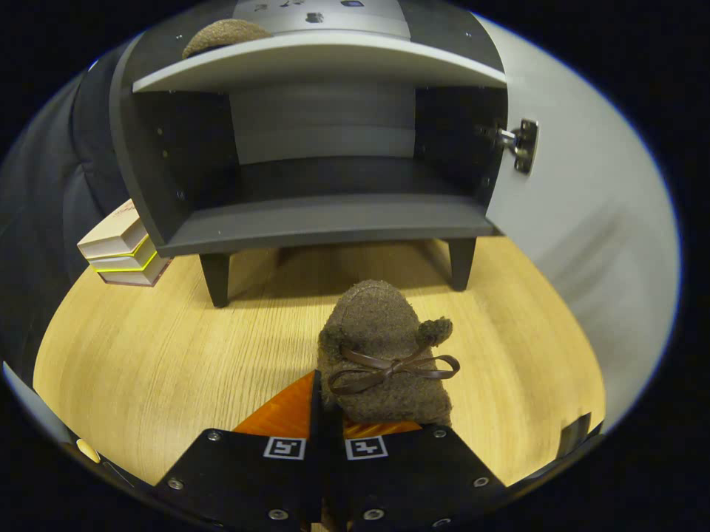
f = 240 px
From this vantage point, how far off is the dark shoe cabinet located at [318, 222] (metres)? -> 0.185m
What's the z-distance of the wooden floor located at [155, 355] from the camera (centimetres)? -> 18.3cm
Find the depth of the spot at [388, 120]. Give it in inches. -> 12.9in
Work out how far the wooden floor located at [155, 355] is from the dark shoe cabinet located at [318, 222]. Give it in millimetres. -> 243mm
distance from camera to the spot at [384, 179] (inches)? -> 10.5in
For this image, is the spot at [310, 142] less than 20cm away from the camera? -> No
